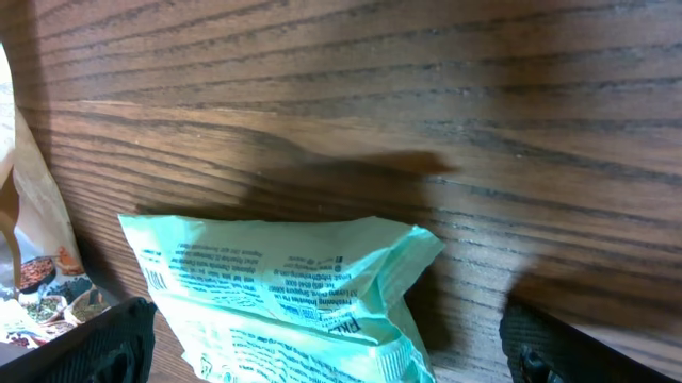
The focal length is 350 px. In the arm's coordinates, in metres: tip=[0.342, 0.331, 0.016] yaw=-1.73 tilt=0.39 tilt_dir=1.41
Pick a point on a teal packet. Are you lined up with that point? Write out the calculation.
Teal packet: pixel (278, 293)
Where the gripper would land: (337, 316)
Error right in the image ~ -0.014 m
Error up in the image ~ 0.008 m
Image right, in the arm's axes = (cos(yaw), sin(yaw)) = (cos(-1.73), sin(-1.73)) = (-0.159, -0.987)
Image up, in the arm's axes = (-sin(yaw), cos(yaw)) = (0.987, -0.159)
Move = error right * image right + error up * image up = -0.014 * (-0.159, -0.987) + 0.008 * (0.987, -0.159) = (0.010, 0.013) m
Goal = tip + move = (0.342, 0.331) + (0.010, 0.013) = (0.352, 0.344) m
Distance to move = sqrt(0.010**2 + 0.013**2) = 0.016 m
Lined up (within 0.02 m)? 0.016 < 0.02, so yes
